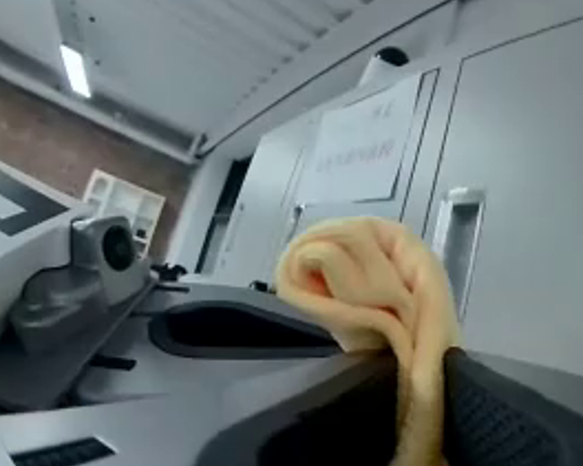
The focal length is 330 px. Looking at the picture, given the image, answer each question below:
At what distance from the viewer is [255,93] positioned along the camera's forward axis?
3.07m

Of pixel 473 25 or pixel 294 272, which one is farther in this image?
pixel 473 25

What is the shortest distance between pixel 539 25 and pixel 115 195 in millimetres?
5521

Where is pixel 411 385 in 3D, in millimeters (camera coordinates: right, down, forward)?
(35, 49, 98)

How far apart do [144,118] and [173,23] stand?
2.90 metres

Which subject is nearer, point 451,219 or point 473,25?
point 451,219

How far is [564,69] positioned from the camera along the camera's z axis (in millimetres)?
169

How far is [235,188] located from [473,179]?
4.31 m

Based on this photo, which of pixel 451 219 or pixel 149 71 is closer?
pixel 451 219

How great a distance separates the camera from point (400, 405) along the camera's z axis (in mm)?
101

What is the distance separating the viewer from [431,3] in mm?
1109

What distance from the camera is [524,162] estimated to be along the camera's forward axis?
0.19 metres

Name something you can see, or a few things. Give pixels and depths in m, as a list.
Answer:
- cloth [367, 268]: 0.102 m

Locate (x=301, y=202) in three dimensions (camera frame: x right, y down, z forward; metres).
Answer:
(0.013, -0.044, 0.493)

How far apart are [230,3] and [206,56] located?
0.87 metres

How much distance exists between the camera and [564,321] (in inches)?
5.62

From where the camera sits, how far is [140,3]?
2244 millimetres

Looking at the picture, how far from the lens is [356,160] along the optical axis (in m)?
0.39
